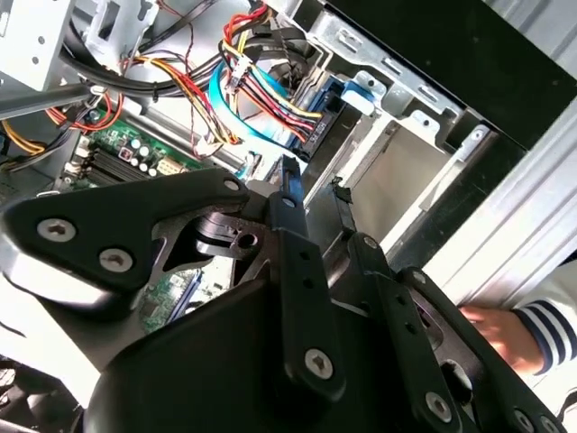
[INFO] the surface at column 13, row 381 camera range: 31.6 cm
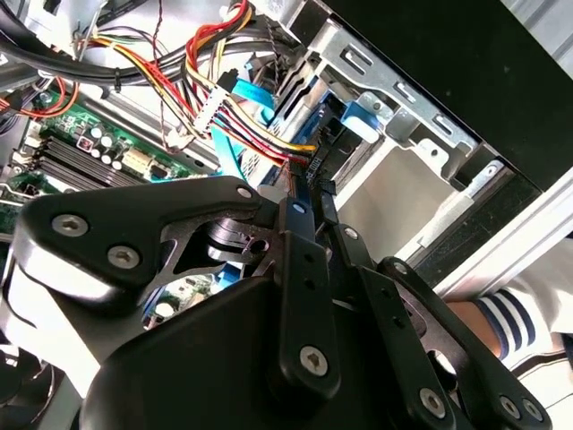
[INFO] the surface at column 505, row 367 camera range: 9.4 cm
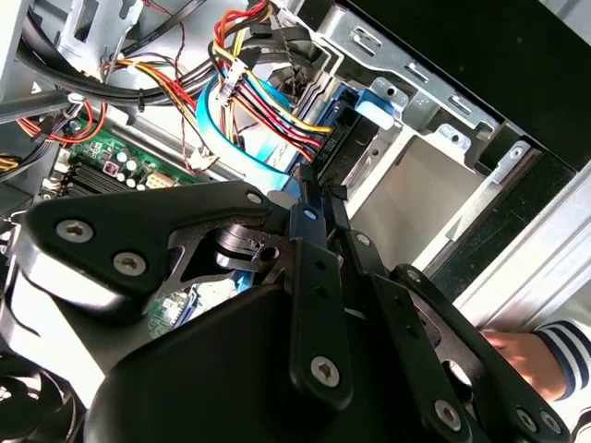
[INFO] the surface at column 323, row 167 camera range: 16.9 cm
